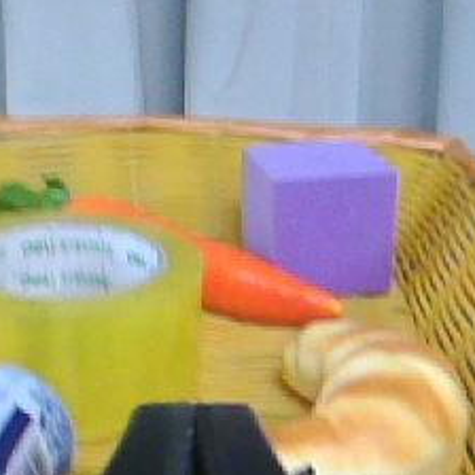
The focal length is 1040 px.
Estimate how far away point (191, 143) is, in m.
0.562
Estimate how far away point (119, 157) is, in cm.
56.0
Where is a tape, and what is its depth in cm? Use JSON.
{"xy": [85, 302], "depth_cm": 36.5}
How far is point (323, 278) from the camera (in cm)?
48.9
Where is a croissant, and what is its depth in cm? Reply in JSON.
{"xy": [378, 442], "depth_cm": 31.6}
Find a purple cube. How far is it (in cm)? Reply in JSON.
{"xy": [321, 198], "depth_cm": 47.5}
